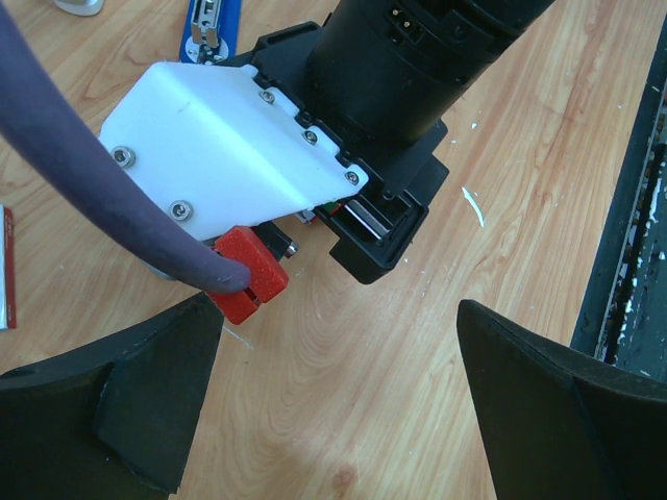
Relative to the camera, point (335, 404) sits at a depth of 25 centimetres.
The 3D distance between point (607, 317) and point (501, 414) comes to 27 centimetres.
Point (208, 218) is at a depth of 10 centimetres.
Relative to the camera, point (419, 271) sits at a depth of 28 centimetres.
